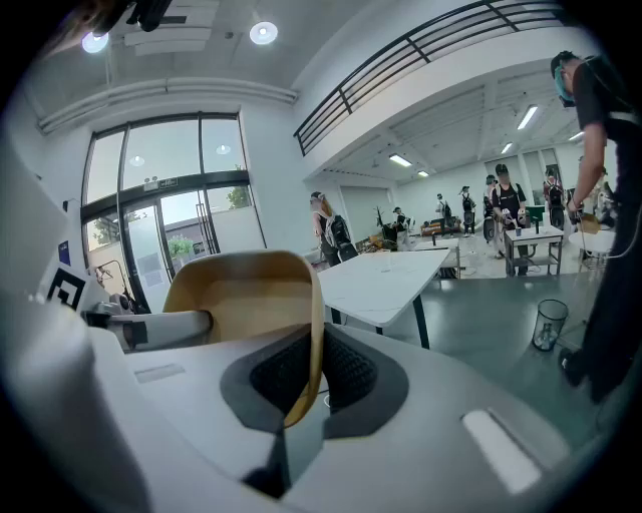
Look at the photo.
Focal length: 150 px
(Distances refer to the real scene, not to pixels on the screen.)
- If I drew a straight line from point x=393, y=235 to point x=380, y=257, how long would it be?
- 3.99 meters
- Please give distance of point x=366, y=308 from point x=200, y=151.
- 4.02 meters
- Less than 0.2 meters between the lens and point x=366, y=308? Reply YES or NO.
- NO
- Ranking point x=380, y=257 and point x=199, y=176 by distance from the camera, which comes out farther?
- Point x=199, y=176
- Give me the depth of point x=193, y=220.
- 2.43 meters
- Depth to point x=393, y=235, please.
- 4.52 meters
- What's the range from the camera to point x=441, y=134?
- 2.39 meters
